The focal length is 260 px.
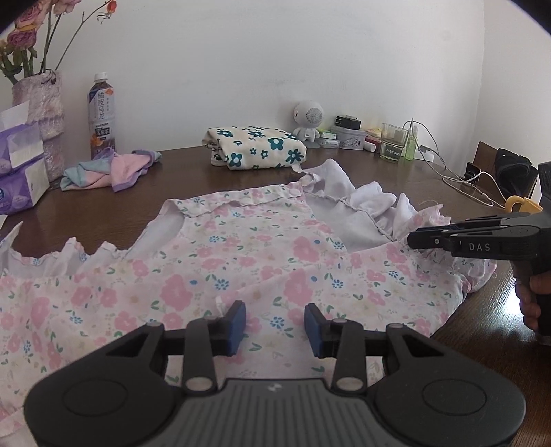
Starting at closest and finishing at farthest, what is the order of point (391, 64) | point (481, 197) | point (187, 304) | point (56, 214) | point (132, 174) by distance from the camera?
1. point (187, 304)
2. point (56, 214)
3. point (132, 174)
4. point (481, 197)
5. point (391, 64)

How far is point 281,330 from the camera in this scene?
16.1cm

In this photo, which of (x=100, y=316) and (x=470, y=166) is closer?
(x=100, y=316)

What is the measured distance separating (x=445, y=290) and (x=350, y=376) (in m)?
0.191

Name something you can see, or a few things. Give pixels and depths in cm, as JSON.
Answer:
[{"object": "pink flowered dress", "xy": [241, 261], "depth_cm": 20.6}]

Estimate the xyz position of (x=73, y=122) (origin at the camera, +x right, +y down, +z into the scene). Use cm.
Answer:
(-46.1, -28.9, 39.4)

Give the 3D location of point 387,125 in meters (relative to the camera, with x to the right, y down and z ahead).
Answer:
(0.331, -0.367, 0.645)

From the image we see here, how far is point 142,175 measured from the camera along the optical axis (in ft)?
1.277

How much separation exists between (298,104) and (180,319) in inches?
27.05

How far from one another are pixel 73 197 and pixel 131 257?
245mm

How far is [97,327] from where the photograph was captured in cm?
13.6

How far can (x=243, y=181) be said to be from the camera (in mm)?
388

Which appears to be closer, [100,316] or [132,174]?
[100,316]

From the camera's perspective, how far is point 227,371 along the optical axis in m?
0.134

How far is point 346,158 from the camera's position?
610 mm

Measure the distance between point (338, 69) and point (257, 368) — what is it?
0.817 meters

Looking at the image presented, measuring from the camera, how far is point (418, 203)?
40.6cm

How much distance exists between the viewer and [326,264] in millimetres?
211
